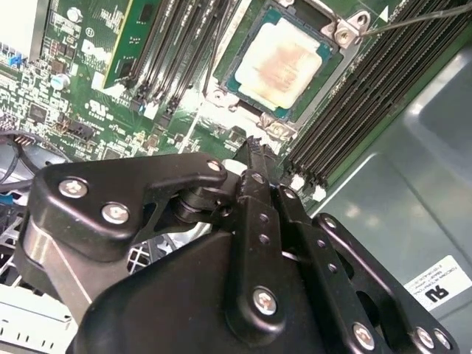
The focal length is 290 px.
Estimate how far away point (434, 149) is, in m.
0.17
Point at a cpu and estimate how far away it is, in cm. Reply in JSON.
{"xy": [284, 62], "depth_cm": 17.7}
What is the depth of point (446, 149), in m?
0.16
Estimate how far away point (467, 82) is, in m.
0.17
